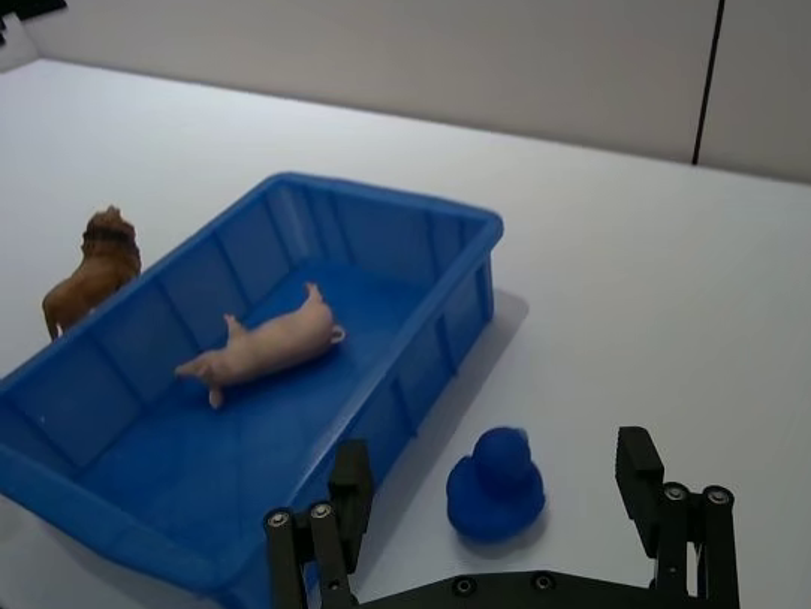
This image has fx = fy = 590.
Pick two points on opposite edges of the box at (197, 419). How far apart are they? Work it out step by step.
True size ≈ 24.3 cm
Edges: (91, 550), (388, 189)
Size in the image = √((388 − 91)² + (550 − 189)²) = 467 px
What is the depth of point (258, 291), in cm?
40.5
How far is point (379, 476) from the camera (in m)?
0.297
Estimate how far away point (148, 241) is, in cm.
49.9
